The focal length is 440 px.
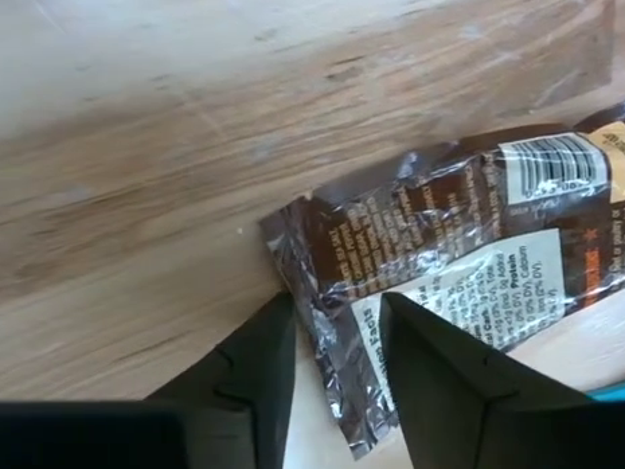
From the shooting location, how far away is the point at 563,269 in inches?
4.72

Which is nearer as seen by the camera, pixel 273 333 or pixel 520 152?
pixel 273 333

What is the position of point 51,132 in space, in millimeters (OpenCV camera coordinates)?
(-46, -18, 76)

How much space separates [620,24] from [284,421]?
0.15 m

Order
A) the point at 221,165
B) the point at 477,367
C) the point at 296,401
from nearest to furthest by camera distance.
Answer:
the point at 477,367
the point at 221,165
the point at 296,401

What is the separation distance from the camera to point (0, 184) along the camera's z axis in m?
0.07

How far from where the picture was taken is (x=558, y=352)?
17.1cm

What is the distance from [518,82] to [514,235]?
4.4 cm

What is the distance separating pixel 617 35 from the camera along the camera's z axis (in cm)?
13.4

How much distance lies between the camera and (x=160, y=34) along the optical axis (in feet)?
0.26

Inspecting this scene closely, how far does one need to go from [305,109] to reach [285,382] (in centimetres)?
5.8

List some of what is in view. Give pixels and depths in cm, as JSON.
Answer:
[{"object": "brown foil packet", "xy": [503, 247], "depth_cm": 11.4}]

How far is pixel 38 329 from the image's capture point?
8.4cm

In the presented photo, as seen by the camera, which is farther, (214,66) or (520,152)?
(520,152)

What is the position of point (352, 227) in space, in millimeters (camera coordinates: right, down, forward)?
(9, -2, 102)

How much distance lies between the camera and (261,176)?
0.10m

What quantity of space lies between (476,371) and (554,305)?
71 millimetres

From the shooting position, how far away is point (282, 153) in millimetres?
97
